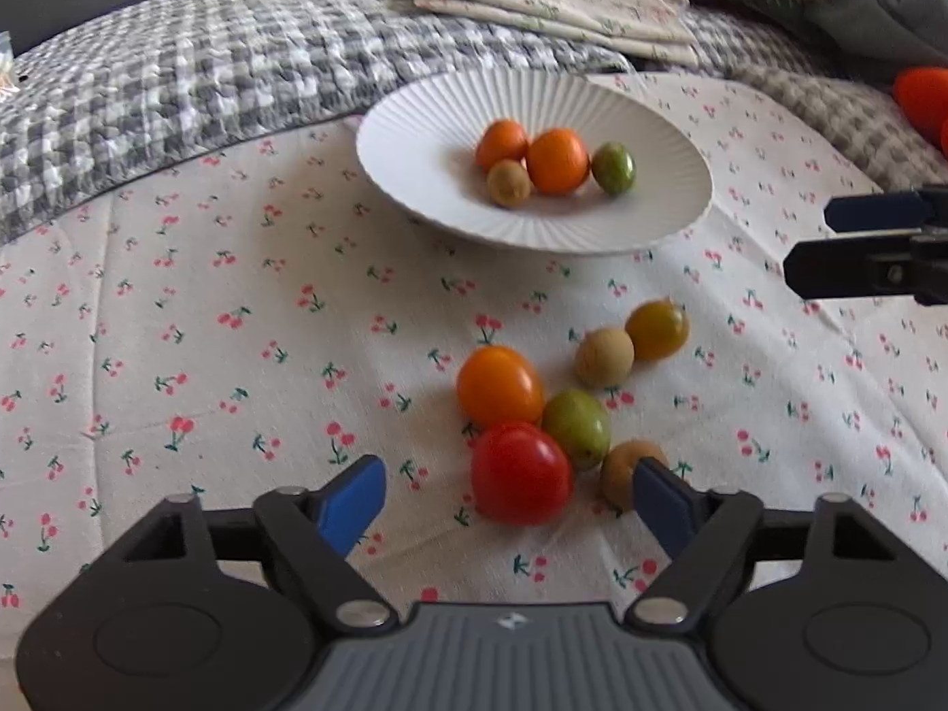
Jaw opening for the red tomato seen at (x=523, y=475)? Write numbers in words.
Answer:
Four centimetres
For the white ribbed plate and the red tomato seen at (x=523, y=475), which is farther from the camera?
Answer:
The white ribbed plate
